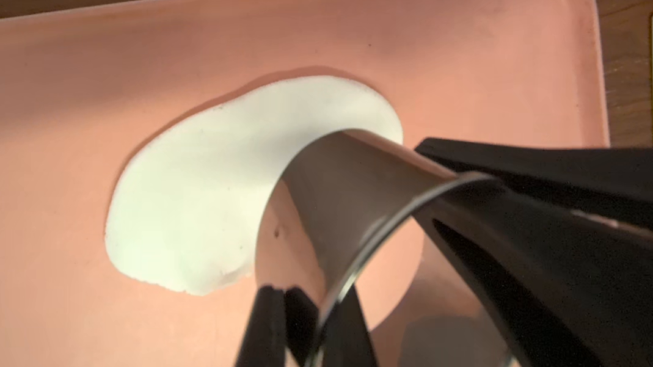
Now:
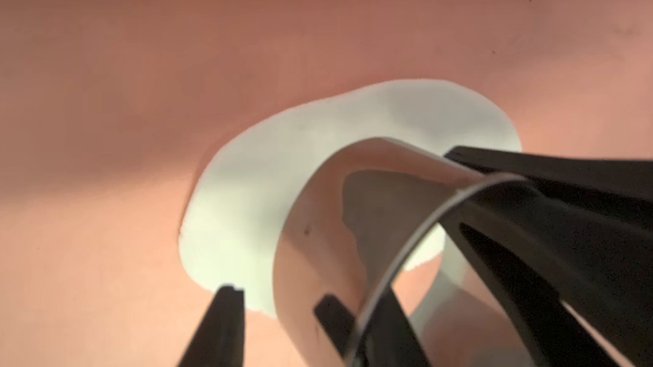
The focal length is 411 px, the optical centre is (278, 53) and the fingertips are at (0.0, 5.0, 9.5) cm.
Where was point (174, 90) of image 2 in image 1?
[85, 115]
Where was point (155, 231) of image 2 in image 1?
[83, 234]
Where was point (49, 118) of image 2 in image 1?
out of view
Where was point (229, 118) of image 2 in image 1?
[136, 132]
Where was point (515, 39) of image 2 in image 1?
[388, 32]
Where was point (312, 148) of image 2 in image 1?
[214, 148]
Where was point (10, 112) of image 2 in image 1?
out of view
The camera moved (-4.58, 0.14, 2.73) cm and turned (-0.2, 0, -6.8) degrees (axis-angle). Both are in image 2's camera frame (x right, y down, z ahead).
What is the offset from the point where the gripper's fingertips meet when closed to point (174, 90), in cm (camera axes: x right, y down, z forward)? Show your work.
Same point in image 1: (85, 115)
Lens distortion: small
With the camera's turn undone = (85, 115) rotated by (0.2, 0, 6.8) degrees = (79, 90)
Shift in x = 79 - 174 = -95 px
Pixels from centre = 79 - 278 = -199 px
Depth = (focal length * move right - pixels from centre * move ahead) / shift = (411 * (-4.58) - (-199) * 2.73) / (-95) = (-1882.38 - (-543.27)) / (-95) = -1339.11 / (-95) = 14.1 cm
Right of the camera = (x - centre x) * depth / focal length = (174 - 278) * 14.1 / 411 = -3.6 cm
Down from the camera = (y - centre y) * depth / focal length = (90 - 53) * 14.1 / 411 = 1.3 cm
From the fingertips = (right, down, depth) - fingertips = (-3.6, 1.3, 14.1) - (0.0, 5.0, 9.5) = (-3.6, -3.7, 4.6) cm
Is that point where the fingertips would close? no
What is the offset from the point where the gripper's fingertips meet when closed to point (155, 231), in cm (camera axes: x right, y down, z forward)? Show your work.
Same point in image 1: (83, 234)
Lens distortion: small
With the camera's turn undone = (83, 234) rotated by (0.2, 0, 6.8) degrees = (63, 208)
Shift in x = 63 - 155 = -92 px
Pixels from centre = 63 - 278 = -215 px
Depth = (focal length * move right - pixels from centre * move ahead) / shift = (411 * (-4.58) - (-215) * 2.73) / (-92) = (-1882.38 - (-586.95)) / (-92) = -1295.43 / (-92) = 14.1 cm
Right of the camera ≈ -4.2 cm
Down from the camera ≈ 5.6 cm
From the fingertips = (right, down, depth) - fingertips = (-4.2, 5.6, 14.1) - (0.0, 5.0, 9.5) = (-4.2, 0.6, 4.6) cm
Is that point where the fingertips would close? no
